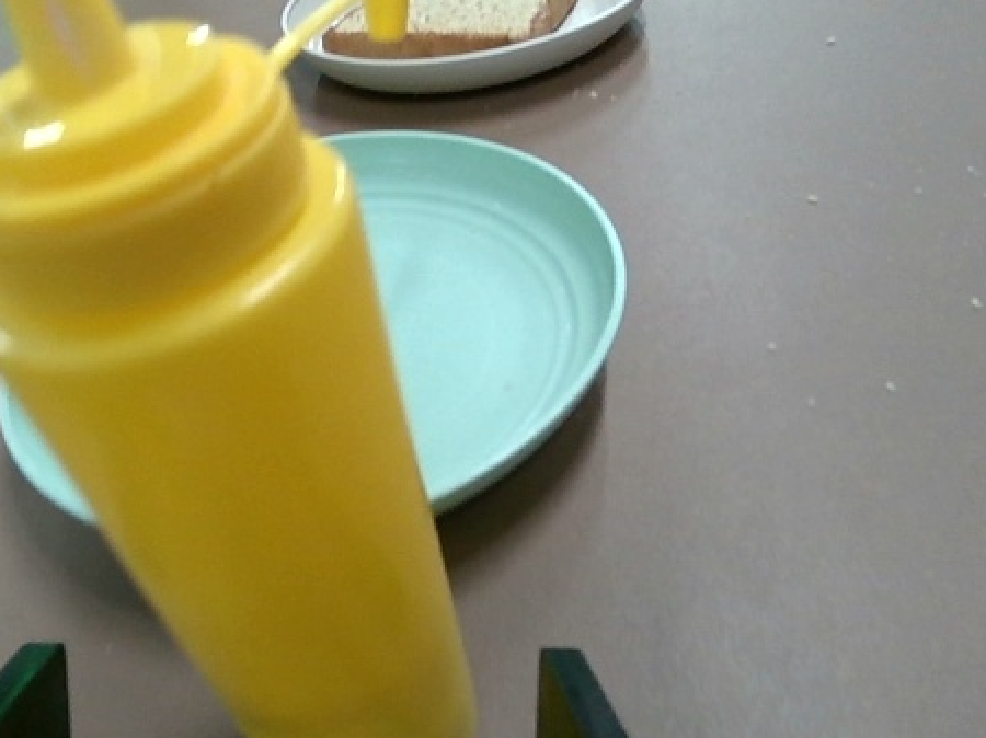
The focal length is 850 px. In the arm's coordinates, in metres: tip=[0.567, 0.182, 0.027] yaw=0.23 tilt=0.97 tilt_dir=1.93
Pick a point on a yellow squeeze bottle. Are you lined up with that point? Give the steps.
Yellow squeeze bottle: at (211, 401)
Going straight down, the gripper lands at: (311, 669)
Error right in the image ≈ 0.013 m, ignoring height (the point only appears left of the landing spot because of the viewpoint)
Error up in the image ≈ -0.020 m, ignoring height (the point only appears above the landing spot because of the viewpoint)
Image right, in the arm's axes = (cos(yaw), sin(yaw)) = (cos(0.23), sin(0.23)) = (0.974, 0.228)
Image up, in the arm's axes = (-sin(yaw), cos(yaw)) = (-0.228, 0.974)
Move = error right × image right + error up × image up = 0.013 × (0.974, 0.228) + (-0.020) × (-0.228, 0.974) = (0.017, -0.017) m
Target = tip + move = (0.567, 0.182) + (0.017, -0.017) = (0.584, 0.165) m
Distance to move = √(0.017² + (-0.017)²) = 0.024 m
Lined up (within 0.02 m)? 0.024 ≥ 0.02, so no
